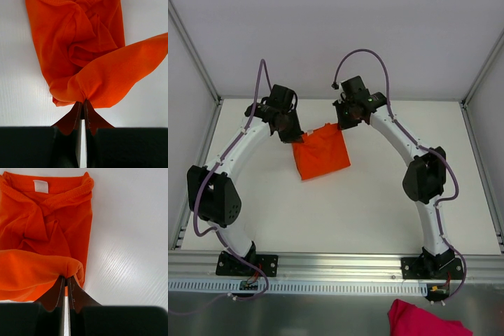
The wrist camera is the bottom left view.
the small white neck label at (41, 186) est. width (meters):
0.028
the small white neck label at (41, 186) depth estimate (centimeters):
30.0
